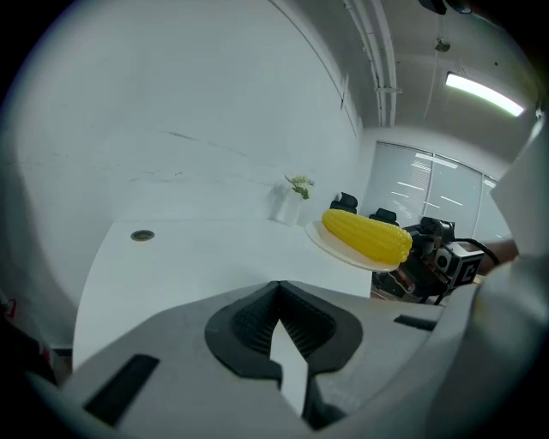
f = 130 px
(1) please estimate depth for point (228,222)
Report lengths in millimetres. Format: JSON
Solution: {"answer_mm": 582}
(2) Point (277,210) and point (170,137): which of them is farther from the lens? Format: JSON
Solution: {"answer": "point (277,210)"}
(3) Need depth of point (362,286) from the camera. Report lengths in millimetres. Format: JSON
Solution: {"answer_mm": 318}
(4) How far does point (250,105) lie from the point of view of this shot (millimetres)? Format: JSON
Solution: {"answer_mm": 489}
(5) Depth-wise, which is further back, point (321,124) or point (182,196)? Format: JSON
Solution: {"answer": "point (321,124)"}
